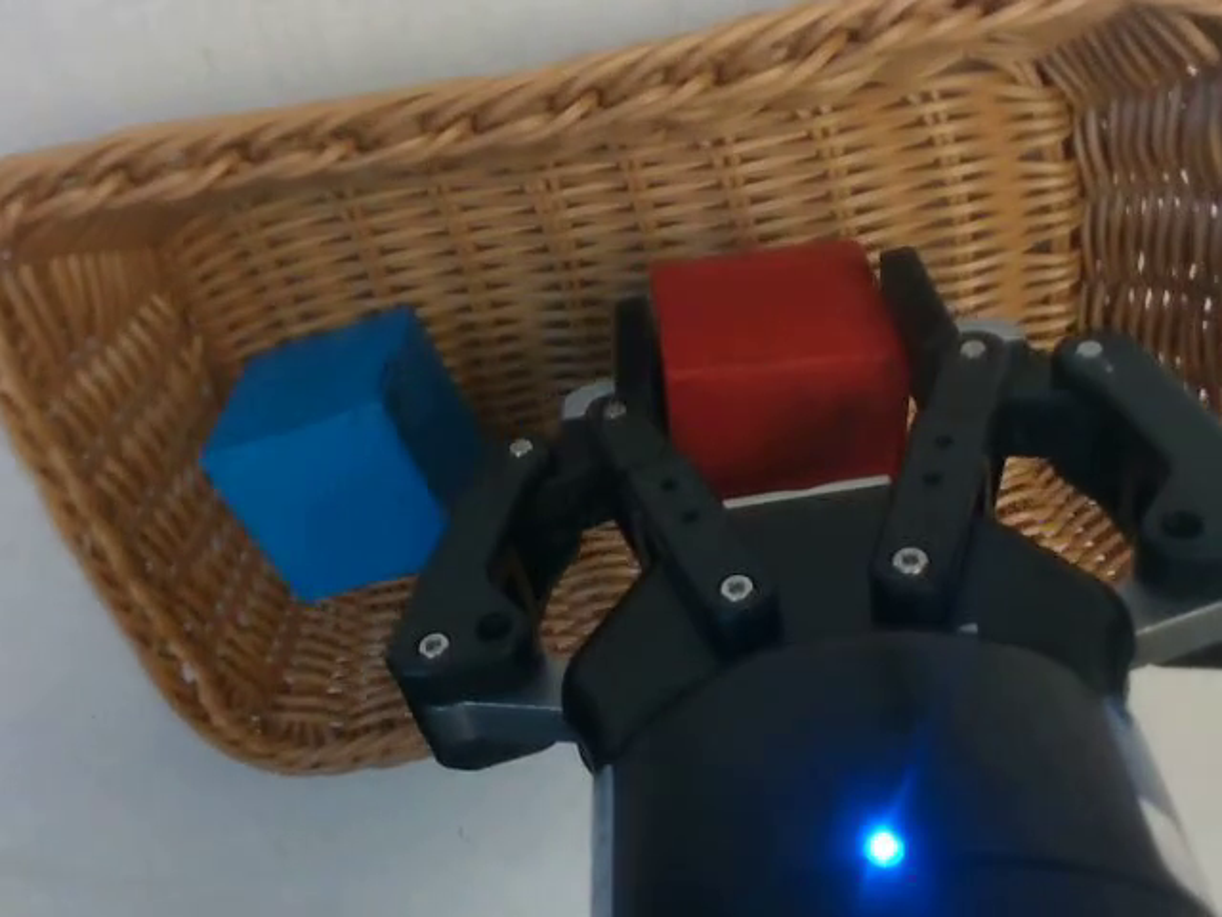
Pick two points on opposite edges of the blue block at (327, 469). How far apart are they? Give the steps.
Physical span ≈ 6.7 cm
Edges: (239, 519), (459, 395)
Span in the image = sqrt((459 - 239)^2 + (519 - 395)^2) = 253 px
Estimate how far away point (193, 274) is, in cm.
30.8
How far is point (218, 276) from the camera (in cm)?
30.9
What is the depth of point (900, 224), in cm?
30.3
